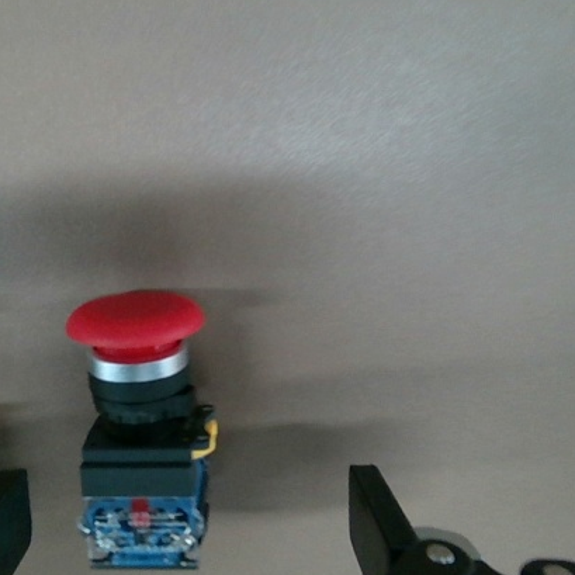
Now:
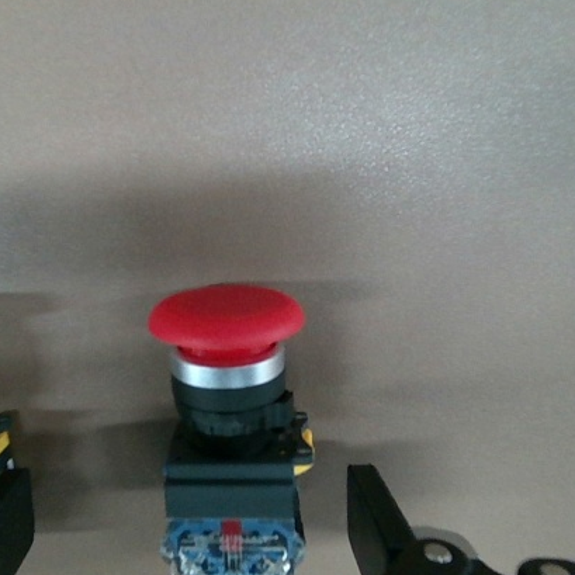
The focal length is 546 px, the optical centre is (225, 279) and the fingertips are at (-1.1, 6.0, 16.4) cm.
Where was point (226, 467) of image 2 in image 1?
[135, 452]
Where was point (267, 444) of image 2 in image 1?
[174, 432]
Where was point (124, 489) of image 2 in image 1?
[48, 472]
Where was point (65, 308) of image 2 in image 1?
[0, 311]
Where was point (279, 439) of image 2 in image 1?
[184, 427]
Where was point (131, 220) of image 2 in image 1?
[60, 232]
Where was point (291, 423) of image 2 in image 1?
[193, 413]
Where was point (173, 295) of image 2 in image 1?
[89, 302]
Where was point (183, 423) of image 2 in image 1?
[98, 413]
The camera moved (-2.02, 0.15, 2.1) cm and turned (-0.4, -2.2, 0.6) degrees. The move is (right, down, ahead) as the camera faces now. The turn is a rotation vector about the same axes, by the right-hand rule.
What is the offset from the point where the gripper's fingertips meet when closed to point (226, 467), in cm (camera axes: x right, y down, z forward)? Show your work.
Same point in image 1: (135, 452)
Lens distortion: small
Without the rotation = (135, 452) rotated by (0.4, 2.2, -0.6) degrees = (158, 448)
Shift in x = 158 − 226 = -68 px
Pixels from centre = 158 − 225 = -67 px
Depth = (focal length × move right − pixels from centre × move ahead) / shift = (546 × (-2.02) − (-67) × 2.1) / (-68) = (-1102.92 − (-140.7)) / (-68) = -962.22 / (-68) = 14.2 cm
Right of the camera = (x − centre x) × depth / focal length = (226 − 225) × 14.2 / 546 = 0.0 cm
Down from the camera = (y − centre y) × depth / focal length = (467 − 279) × 14.2 / 546 = 4.9 cm
From the fingertips = (right, down, depth) − fingertips = (0.0, 4.9, 14.2) − (-1.1, 6.0, 16.4) = (1.1, -1.1, -2.2) cm
Would the fingertips close on that exact spot? maybe
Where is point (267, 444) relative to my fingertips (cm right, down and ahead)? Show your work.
Same point in image 1: (174, 432)
Lens distortion: small
Without the rotation = (174, 432) rotated by (0.4, 2.2, -0.6) degrees = (197, 428)
Shift in x = 197 − 267 = -70 px
Pixels from centre = 197 − 225 = -28 px
Depth = (focal length × move right − pixels from centre × move ahead) / shift = (546 × (-2.02) − (-28) × 2.1) / (-70) = (-1102.92 − (-58.8)) / (-70) = -1044.12 / (-70) = 14.9 cm
Right of the camera = (x − centre x) × depth / focal length = (267 − 225) × 14.9 / 546 = 1.1 cm
Down from the camera = (y − centre y) × depth / focal length = (444 − 279) × 14.9 / 546 = 4.5 cm
From the fingertips = (right, down, depth) − fingertips = (1.1, 4.5, 14.9) − (-1.1, 6.0, 16.4) = (2.2, -1.5, -1.5) cm
Would the fingertips close on that exact spot? maybe
